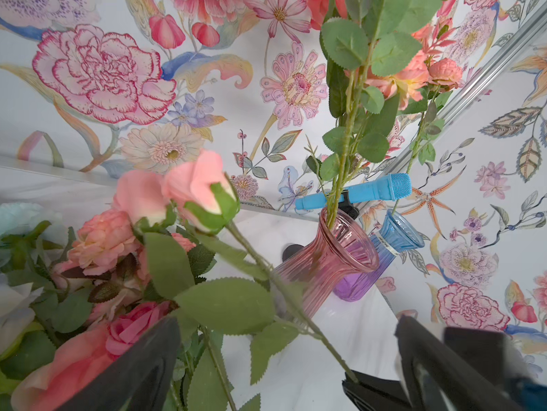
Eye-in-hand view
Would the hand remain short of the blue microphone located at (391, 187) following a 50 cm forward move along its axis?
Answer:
no
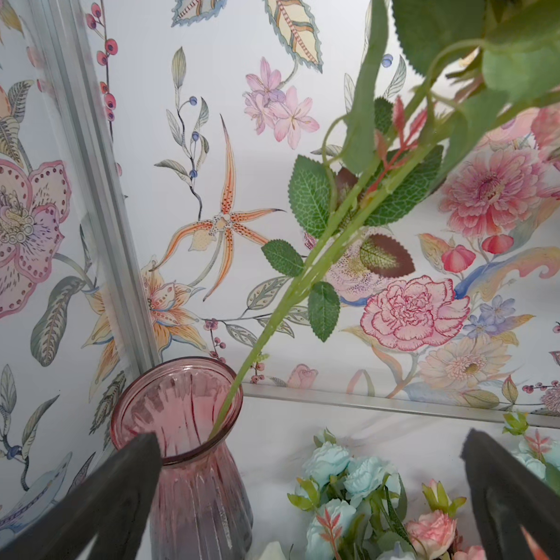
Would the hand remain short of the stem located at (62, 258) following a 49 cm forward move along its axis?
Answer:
no
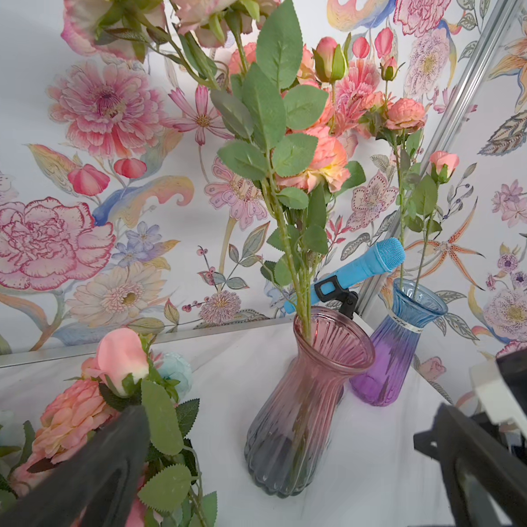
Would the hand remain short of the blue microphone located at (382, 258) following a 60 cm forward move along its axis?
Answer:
no
